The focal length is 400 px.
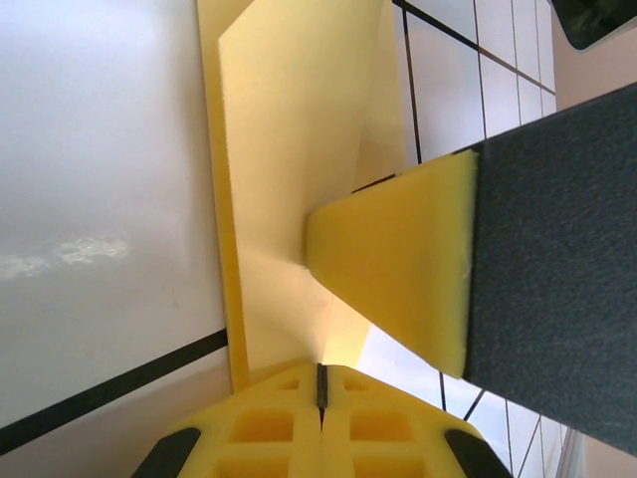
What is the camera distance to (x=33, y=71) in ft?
0.203

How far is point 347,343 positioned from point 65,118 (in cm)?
9.1

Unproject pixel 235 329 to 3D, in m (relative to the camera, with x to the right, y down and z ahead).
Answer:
(-0.018, 0.020, 0.089)

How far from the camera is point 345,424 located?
6.7cm

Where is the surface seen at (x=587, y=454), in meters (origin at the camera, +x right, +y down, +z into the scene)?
(0.406, 0.319, 0.584)

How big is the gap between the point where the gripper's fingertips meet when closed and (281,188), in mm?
48

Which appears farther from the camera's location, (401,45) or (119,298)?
(401,45)

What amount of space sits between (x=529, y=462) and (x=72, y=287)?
37.1 centimetres

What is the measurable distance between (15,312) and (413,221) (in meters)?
0.063

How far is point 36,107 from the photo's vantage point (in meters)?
0.062

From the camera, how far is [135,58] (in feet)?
0.245

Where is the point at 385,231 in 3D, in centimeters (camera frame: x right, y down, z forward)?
(1.2, -0.2, 6.9)

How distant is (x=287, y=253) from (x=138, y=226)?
0.035m

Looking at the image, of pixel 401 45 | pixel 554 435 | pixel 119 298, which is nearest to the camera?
pixel 119 298

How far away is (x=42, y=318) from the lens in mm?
62

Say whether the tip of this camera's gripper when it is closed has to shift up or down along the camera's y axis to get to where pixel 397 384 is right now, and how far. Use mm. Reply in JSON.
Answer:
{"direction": "down", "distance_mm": 21}

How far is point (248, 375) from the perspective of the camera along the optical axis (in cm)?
8.9

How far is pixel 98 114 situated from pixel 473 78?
0.718 feet

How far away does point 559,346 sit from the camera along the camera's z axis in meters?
0.053

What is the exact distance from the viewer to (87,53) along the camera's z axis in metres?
0.068

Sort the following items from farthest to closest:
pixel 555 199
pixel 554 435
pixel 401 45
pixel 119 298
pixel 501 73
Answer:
pixel 554 435, pixel 501 73, pixel 401 45, pixel 119 298, pixel 555 199

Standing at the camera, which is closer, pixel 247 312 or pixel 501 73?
pixel 247 312

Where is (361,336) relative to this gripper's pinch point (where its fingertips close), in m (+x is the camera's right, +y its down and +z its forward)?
(0.013, -0.004, 0.033)

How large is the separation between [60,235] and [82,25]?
0.037 metres

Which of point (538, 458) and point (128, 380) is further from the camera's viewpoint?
point (538, 458)

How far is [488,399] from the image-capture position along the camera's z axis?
23.6 cm

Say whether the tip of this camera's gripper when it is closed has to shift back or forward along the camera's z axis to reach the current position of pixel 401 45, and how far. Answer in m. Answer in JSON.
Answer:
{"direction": "forward", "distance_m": 0.066}
